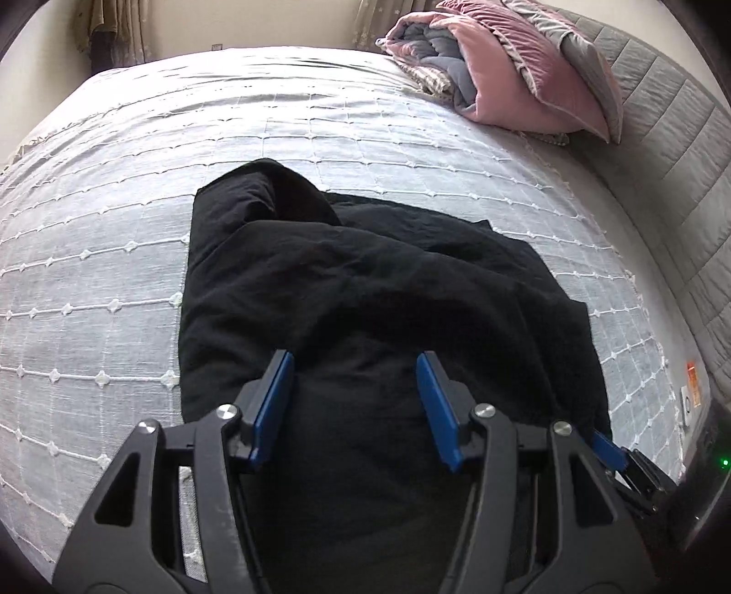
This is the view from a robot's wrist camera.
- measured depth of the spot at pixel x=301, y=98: 47.4cm
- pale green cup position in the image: No pale green cup in this image
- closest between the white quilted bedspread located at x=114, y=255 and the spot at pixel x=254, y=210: The spot at pixel x=254, y=210
